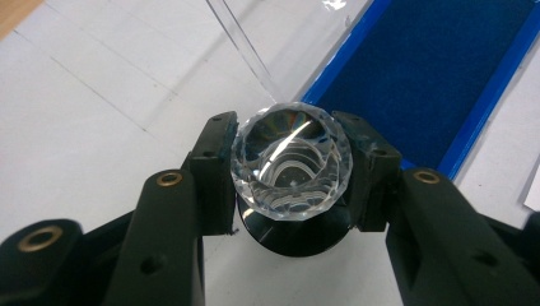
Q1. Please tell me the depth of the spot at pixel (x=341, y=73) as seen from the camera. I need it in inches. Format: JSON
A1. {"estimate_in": 5.9}

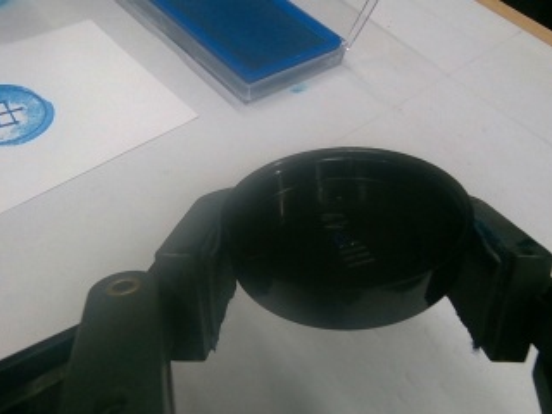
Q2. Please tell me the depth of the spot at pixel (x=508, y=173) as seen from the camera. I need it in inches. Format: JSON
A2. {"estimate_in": 8.6}

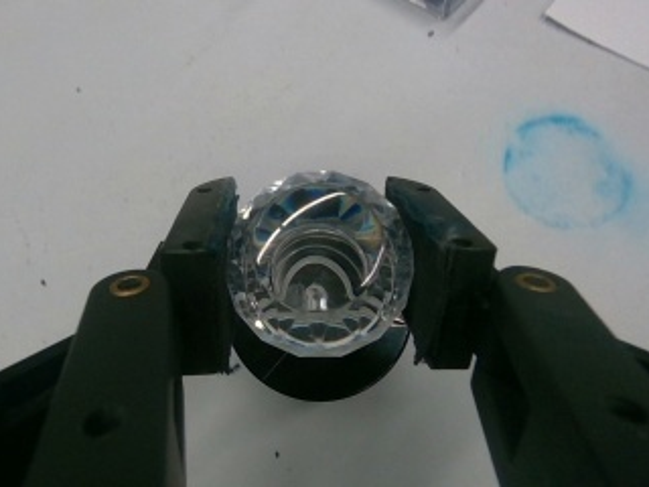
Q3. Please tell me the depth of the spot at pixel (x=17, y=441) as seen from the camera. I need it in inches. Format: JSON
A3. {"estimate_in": 2.4}

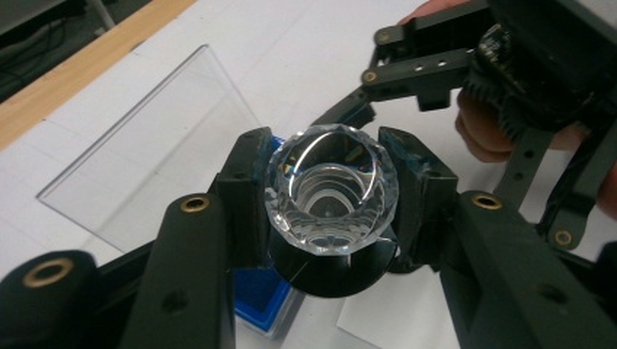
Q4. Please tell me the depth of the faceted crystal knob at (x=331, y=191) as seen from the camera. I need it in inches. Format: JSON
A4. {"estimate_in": 3.9}

